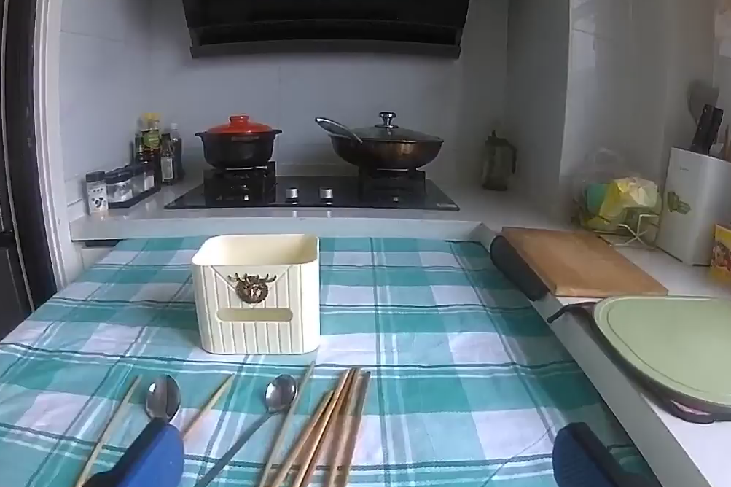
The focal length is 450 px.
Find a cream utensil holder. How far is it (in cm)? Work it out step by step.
Location: (258, 284)
Edge pixels: (195, 295), (319, 293)
Size in pixels = sqrt((319 - 195)^2 + (295 - 293)^2) = 124 px
Physical size: about 15.7 cm
Depth = focal length * physical size / size in pixels = 450 * 15.7 / 124 = 57.0 cm
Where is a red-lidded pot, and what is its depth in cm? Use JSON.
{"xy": [242, 143], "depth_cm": 114.6}
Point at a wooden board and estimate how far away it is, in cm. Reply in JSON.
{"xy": [574, 262], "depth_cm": 70.9}
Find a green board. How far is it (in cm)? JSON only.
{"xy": [716, 353], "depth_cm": 43.4}
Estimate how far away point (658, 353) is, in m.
0.442
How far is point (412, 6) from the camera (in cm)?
116.7
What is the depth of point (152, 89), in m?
1.358
